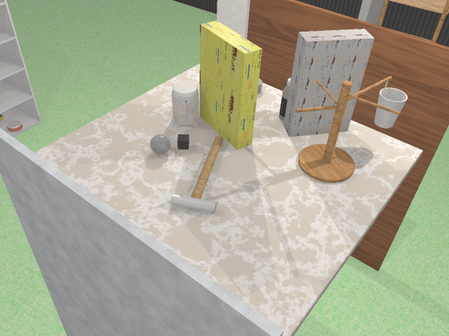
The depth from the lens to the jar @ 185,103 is 1.24 meters.
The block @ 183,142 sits 1.20 meters from the camera.
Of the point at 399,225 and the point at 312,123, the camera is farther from the point at 399,225.
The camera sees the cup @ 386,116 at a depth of 1.14 meters.
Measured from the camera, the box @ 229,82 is 1.13 meters away.
